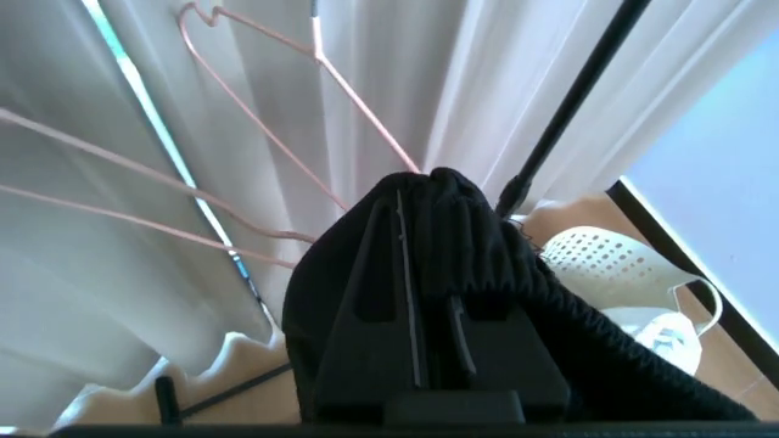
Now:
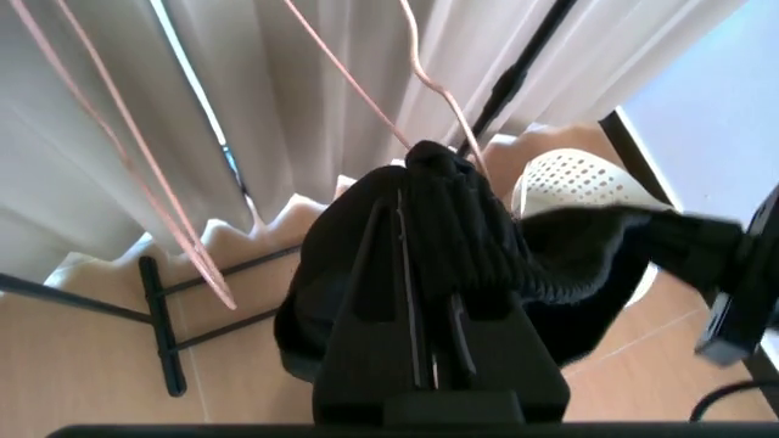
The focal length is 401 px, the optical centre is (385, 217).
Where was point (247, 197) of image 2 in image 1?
[263, 305]
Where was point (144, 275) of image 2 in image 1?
[160, 399]
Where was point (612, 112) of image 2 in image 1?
[618, 182]
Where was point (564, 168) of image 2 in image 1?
[579, 245]
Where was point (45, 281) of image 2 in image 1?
[59, 418]
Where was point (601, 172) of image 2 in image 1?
[618, 245]
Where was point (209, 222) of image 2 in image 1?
[227, 335]
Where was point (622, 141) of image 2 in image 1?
[634, 211]
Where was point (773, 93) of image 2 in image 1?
[775, 153]
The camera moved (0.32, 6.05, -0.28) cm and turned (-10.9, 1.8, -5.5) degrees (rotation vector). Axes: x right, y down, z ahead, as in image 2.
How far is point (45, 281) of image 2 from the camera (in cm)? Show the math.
Match in image 1: (59, 418)
Lens distortion: small
With the camera's turn undone = (59, 418) rotated by (10.9, -1.8, 5.5) degrees = (46, 303)
Parallax in y = 303 - 281 = 22 px
Pixels from centre = 303 - 217 = 86 px
Depth = (focal length * move down - pixels from centre * move ahead) / parallax = (401 * 6.05 - 86 * (-0.28)) / 22 = (2426.05 - (-24.08)) / 22 = 2450.13 / 22 = 111.4 cm
